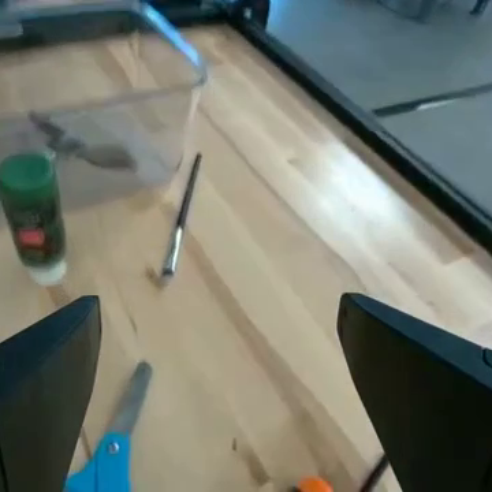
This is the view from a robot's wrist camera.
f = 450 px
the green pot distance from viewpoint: 10 in
